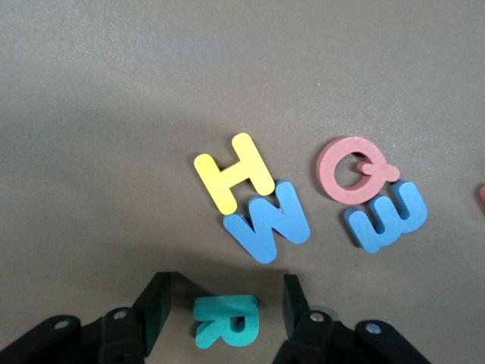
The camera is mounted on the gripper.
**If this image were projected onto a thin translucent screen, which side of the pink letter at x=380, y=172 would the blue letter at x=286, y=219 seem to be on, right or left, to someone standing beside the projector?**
left

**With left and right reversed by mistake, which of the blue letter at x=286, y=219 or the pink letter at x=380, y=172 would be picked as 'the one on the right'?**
the blue letter

